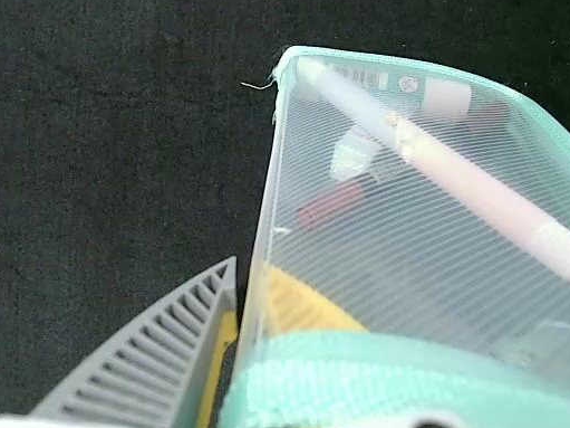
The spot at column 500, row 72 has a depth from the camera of 31.2 centimetres.
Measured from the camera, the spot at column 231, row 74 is 30.5 centimetres away.
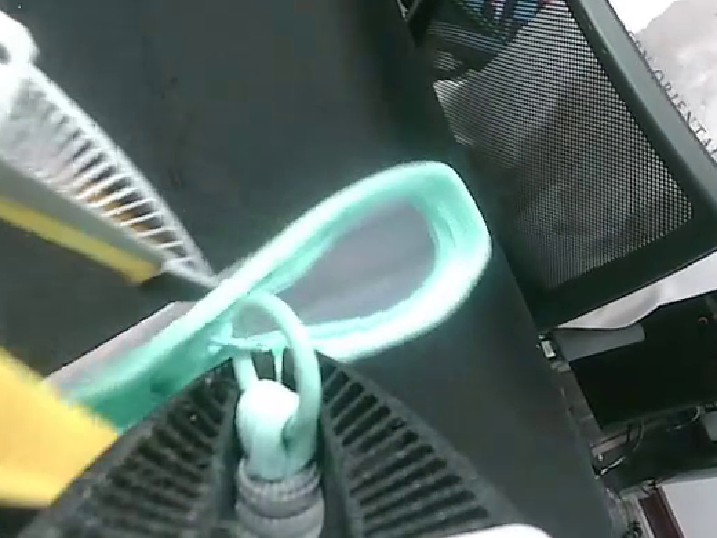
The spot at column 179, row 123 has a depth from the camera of 41.3 centimetres.
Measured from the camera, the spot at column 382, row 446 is 9.8 centimetres away.
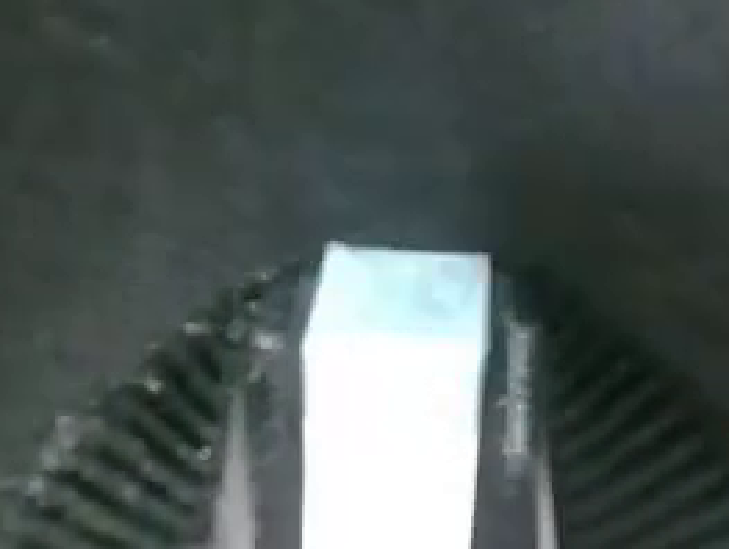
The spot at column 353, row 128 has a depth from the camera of 12.1 centimetres.
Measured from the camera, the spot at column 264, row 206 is 12.7 centimetres away.
